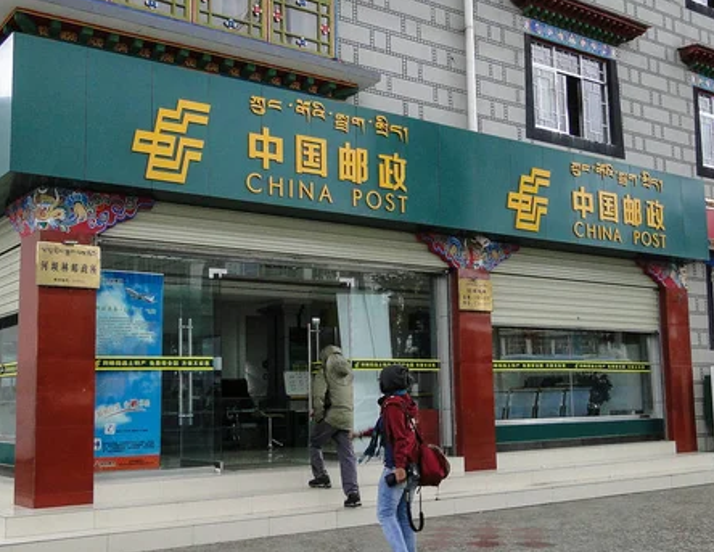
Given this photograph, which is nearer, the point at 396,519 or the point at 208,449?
the point at 396,519

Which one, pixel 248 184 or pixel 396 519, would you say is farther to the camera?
pixel 248 184

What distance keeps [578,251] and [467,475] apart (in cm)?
394

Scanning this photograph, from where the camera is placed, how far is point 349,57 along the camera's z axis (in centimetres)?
1165

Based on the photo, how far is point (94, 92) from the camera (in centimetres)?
900

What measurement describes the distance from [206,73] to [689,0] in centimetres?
1016

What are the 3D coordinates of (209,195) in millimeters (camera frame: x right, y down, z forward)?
(-1526, -835, 9644)

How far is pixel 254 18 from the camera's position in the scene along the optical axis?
1047 centimetres

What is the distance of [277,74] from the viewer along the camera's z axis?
34.8 ft

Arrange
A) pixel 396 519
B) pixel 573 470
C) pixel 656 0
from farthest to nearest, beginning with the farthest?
pixel 656 0 > pixel 573 470 > pixel 396 519

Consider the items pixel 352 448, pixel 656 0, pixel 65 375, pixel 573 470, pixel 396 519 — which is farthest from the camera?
pixel 656 0

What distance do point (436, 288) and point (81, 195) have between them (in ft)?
16.0

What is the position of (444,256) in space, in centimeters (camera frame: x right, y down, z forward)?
(113, -25, 1191)

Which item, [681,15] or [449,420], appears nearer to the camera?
[449,420]

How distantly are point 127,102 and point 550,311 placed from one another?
6.86m

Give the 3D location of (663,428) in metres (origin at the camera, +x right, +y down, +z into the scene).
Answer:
(4.80, 2.39, 14.48)

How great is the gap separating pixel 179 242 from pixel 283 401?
456 cm

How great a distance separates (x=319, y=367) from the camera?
1079cm

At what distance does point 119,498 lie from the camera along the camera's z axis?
9.26 metres

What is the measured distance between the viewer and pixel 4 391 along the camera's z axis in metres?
10.4

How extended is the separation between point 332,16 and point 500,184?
3.06 meters

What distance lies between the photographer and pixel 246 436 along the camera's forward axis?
1234 cm

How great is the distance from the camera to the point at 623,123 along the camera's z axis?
1469 cm
